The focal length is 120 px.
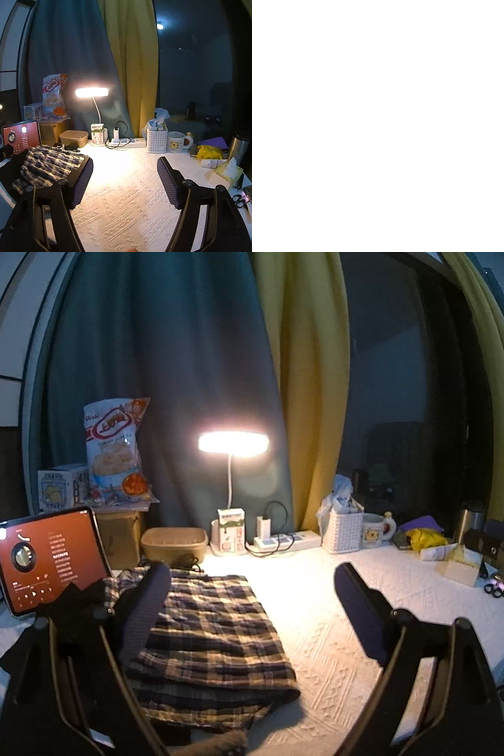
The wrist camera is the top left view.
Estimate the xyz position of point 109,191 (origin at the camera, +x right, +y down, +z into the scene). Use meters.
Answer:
(-0.048, 0.196, 0.317)

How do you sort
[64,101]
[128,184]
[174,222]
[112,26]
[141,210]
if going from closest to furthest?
1. [174,222]
2. [141,210]
3. [128,184]
4. [112,26]
5. [64,101]

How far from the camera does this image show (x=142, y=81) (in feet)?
1.741

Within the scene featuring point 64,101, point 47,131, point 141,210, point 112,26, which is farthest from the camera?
point 64,101

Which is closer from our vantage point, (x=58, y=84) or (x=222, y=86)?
(x=58, y=84)

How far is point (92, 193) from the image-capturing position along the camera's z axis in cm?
30.3

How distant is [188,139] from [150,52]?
454 millimetres

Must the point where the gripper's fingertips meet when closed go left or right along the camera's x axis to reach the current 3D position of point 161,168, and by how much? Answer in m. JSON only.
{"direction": "right", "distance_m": 0.034}

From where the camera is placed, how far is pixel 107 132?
2.222 feet

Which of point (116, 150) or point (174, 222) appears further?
point (116, 150)

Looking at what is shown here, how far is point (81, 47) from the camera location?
1.715 feet

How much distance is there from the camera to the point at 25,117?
0.598 meters

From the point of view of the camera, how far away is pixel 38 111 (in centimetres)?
61.2

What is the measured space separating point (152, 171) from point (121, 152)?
0.198 metres

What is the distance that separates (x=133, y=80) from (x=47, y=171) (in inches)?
21.30

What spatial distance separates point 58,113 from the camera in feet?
2.057

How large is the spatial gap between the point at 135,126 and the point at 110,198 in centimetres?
42.2

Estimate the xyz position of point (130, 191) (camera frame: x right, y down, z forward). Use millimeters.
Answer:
(15, 195, 320)

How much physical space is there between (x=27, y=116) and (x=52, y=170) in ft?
1.700

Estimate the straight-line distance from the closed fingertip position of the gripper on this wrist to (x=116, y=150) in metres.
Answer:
0.455

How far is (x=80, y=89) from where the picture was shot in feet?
1.661

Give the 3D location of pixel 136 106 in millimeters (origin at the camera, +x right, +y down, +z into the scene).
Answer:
(51, -100, 605)

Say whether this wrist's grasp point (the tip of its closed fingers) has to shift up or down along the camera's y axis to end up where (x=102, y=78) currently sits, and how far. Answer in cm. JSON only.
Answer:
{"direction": "up", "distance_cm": 27.2}

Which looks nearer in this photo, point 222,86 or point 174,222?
point 174,222

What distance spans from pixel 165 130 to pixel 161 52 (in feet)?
1.866

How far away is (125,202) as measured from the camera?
27.8cm

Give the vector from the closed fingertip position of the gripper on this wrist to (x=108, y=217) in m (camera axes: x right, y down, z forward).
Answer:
(-0.040, 0.183, 0.099)
